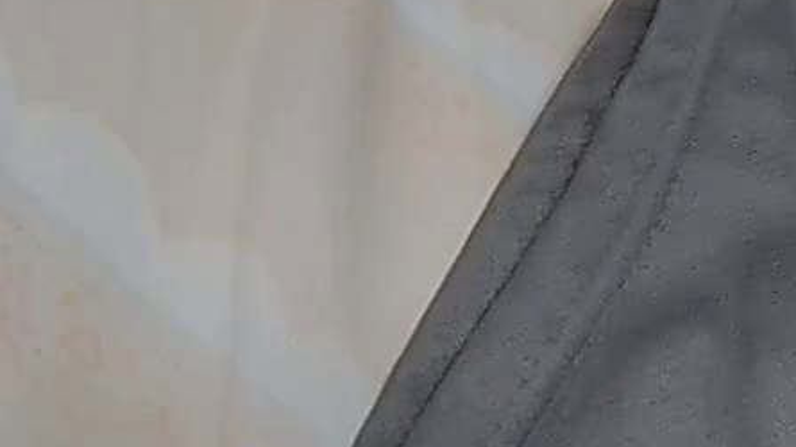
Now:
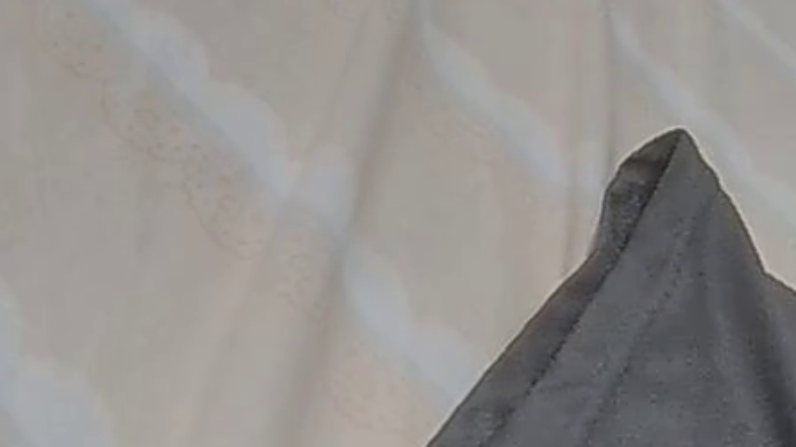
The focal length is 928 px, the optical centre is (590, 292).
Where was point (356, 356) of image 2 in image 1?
[416, 66]
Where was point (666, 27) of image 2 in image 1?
out of view
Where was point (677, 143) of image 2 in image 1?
out of view
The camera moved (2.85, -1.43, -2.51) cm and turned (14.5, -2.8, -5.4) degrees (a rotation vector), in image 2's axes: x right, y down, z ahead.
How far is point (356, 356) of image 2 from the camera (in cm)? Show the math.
Match in image 1: (416, 66)
Lens distortion: small
With the camera's turn undone = (416, 66) rotated by (-14.5, 2.8, 5.4) degrees = (478, 293)
Shift in x = 478 − 356 = 122 px
Pixels from centre = 478 − 590 = -112 px
Depth = (focal length × move right − pixels from centre × move ahead) / shift = (928 × 2.85 − (-112) × (-2.51)) / 122 = (2644.8 − 281.12) / 122 = 2363.68 / 122 = 19.4 cm
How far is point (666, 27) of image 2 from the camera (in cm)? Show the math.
Match in image 1: out of view, so can't triangulate
Depth by eye ≈ 32.8 cm
